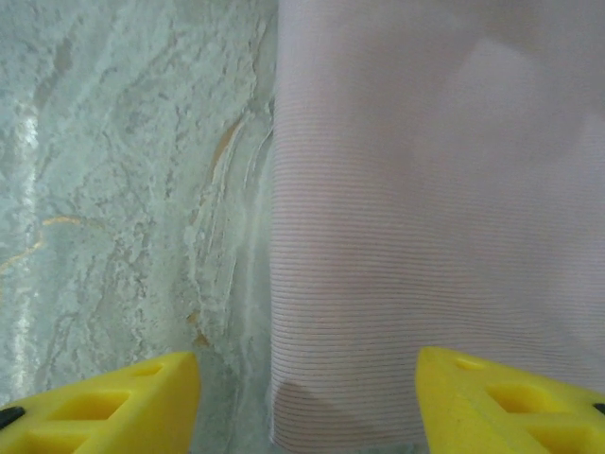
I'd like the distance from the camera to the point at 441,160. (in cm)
Around 13.6 centimetres
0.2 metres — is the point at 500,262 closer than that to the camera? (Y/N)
Y
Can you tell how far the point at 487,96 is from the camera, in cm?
Around 14.6 centimetres
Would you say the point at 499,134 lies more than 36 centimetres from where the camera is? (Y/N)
N
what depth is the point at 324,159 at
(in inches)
Around 4.7 inches
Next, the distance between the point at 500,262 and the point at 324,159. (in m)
Around 0.077 metres
